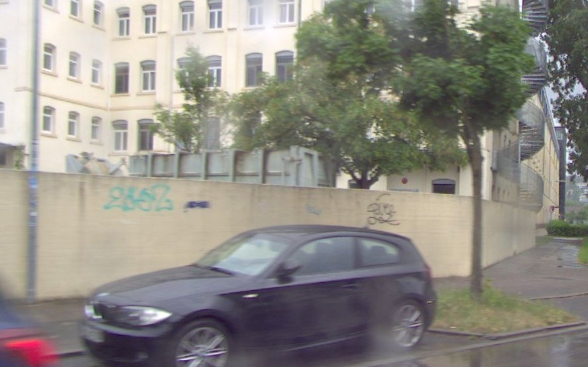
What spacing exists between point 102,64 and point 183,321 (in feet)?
140

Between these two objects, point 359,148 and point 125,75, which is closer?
point 359,148

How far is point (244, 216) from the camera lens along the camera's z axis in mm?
12118

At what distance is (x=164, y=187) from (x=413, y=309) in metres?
5.31

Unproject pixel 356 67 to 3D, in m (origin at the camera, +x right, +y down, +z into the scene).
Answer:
(1.03, -1.81, 10.63)

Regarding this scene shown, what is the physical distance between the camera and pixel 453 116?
33.7 ft

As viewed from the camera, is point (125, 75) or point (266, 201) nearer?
point (266, 201)

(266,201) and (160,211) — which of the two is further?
(266,201)

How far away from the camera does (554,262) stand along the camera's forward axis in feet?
60.6

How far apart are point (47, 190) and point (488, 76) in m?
6.94

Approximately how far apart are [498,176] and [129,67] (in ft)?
85.6

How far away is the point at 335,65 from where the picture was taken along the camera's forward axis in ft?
36.1

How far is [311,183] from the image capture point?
42.4 ft

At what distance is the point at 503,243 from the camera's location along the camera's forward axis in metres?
22.6

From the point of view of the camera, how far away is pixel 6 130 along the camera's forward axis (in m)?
39.9

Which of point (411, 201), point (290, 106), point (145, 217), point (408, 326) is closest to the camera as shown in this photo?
point (408, 326)

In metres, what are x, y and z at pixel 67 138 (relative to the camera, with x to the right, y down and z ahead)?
(-14.10, -2.68, 42.68)

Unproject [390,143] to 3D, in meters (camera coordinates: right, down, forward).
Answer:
(2.49, -1.00, 16.71)

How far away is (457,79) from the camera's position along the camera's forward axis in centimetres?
910

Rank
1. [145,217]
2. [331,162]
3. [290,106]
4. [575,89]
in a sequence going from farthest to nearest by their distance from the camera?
[575,89], [331,162], [290,106], [145,217]

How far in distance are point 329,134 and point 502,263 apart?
601 centimetres

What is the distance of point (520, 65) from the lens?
10204 mm

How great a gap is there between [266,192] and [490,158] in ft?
104
